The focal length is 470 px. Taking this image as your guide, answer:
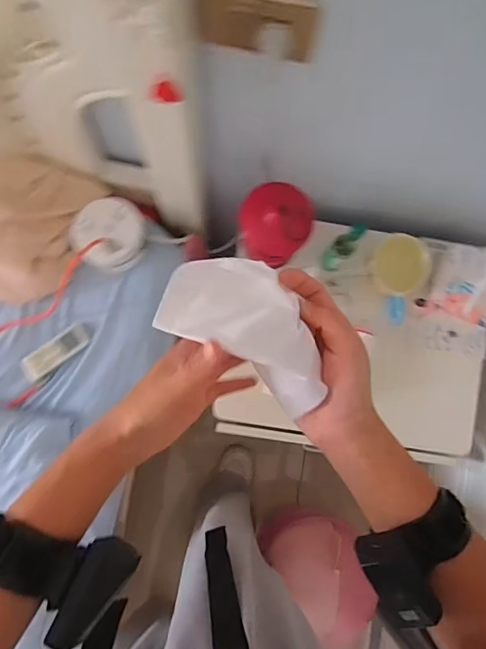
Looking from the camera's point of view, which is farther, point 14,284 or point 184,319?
point 14,284

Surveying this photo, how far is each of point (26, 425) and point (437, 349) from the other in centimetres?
74.3

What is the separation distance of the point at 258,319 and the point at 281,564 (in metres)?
0.772

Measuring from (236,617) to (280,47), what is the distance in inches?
23.12

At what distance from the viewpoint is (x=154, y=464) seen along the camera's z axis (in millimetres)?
1663

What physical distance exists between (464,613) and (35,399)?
721 millimetres

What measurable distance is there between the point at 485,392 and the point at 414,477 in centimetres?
70.0

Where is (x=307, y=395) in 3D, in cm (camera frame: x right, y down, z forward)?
(4.4, 4.9, 31.5)

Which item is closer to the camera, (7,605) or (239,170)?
(7,605)

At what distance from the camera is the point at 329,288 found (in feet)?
2.804

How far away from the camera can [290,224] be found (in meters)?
0.701

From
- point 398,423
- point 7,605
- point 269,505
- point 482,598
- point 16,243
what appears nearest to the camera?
point 7,605

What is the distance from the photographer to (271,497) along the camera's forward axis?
1.279m

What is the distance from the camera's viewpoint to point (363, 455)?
0.319m

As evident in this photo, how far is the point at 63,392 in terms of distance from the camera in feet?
2.671

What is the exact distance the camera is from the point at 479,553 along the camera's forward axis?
0.334 meters

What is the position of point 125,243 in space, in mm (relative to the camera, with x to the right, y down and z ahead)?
(-190, -128, 786)

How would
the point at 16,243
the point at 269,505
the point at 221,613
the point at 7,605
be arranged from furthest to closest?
the point at 269,505, the point at 16,243, the point at 221,613, the point at 7,605

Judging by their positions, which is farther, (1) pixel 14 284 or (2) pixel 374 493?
(1) pixel 14 284

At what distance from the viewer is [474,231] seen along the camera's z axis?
0.771 meters

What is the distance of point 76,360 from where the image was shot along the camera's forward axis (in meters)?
0.817

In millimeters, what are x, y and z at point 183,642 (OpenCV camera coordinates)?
(-59, 317, 448)

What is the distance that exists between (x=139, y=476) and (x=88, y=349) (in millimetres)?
946
